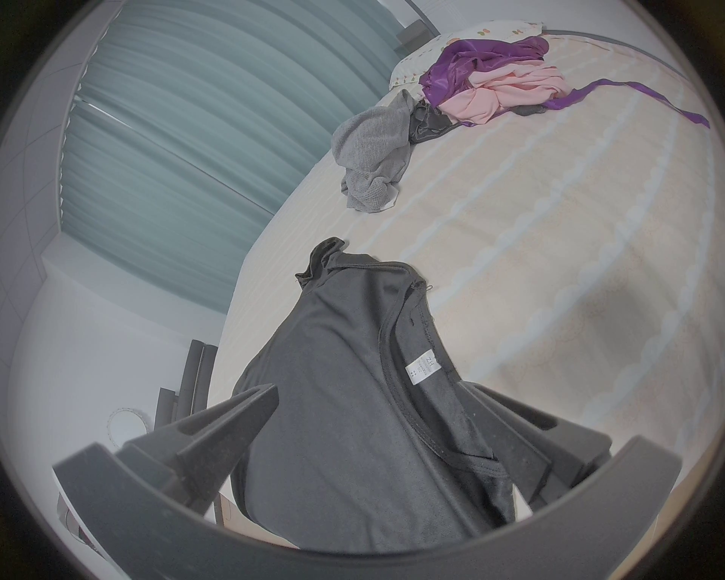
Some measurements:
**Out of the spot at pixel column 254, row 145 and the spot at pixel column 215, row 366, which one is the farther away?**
The spot at pixel column 254, row 145 is further away.

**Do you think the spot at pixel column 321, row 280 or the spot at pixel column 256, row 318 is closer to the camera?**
Looks like the spot at pixel column 321, row 280.

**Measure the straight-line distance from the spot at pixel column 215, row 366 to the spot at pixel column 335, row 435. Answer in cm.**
~94.0 centimetres

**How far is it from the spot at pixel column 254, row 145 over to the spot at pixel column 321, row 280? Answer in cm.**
About 142.3 centimetres, straight-line.

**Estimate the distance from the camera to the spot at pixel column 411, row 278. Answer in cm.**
I'd say 20.6 centimetres.

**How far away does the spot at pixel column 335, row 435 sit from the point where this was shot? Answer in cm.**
That's 19.3 centimetres.

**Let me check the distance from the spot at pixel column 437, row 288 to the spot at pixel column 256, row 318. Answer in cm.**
About 54.2 centimetres apart.

